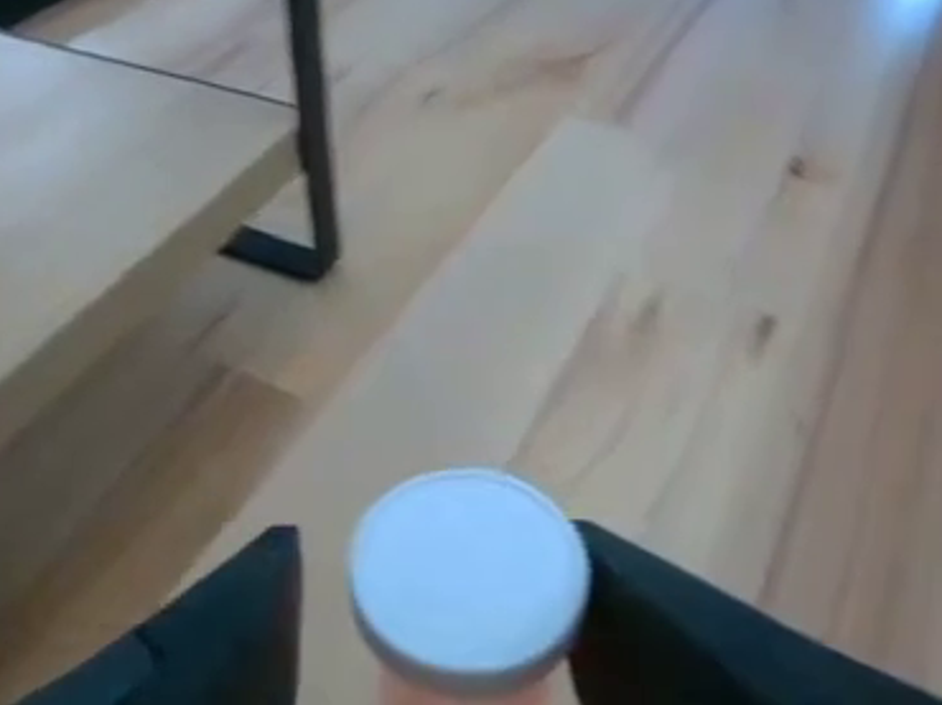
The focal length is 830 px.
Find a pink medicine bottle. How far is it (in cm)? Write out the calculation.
Pixel: (472, 576)
Edge pixels: (370, 645), (566, 645)
Span in the image = 566 - 370 = 196 px
Actual span ≈ 2.0 cm
Distance = focal length * actual span / span in the image = 830 * 2.0 / 196 = 8.5 cm
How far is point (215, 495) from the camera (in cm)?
17.5
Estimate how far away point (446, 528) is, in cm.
9.3
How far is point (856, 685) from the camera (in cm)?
6.3
